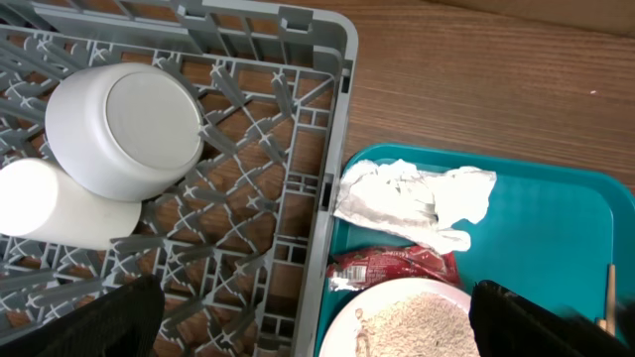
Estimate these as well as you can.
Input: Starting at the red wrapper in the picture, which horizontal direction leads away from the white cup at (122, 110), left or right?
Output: right
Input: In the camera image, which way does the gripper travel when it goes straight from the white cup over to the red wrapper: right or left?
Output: right
